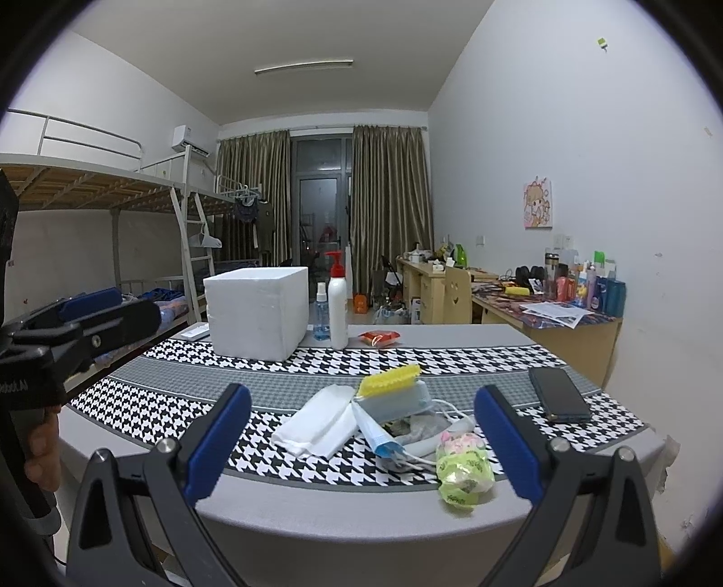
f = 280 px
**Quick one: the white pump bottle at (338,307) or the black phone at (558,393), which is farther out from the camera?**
The white pump bottle is more distant.

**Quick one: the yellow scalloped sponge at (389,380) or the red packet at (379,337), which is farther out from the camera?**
The red packet is more distant.

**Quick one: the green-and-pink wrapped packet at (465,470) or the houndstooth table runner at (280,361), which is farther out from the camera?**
The houndstooth table runner is more distant.

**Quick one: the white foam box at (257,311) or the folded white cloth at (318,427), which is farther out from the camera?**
The white foam box is more distant.

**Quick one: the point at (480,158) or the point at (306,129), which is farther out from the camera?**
The point at (306,129) is more distant.

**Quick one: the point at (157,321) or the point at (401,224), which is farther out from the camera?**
The point at (401,224) is more distant.

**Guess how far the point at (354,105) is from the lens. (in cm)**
The point at (354,105) sits about 340.2 cm away.

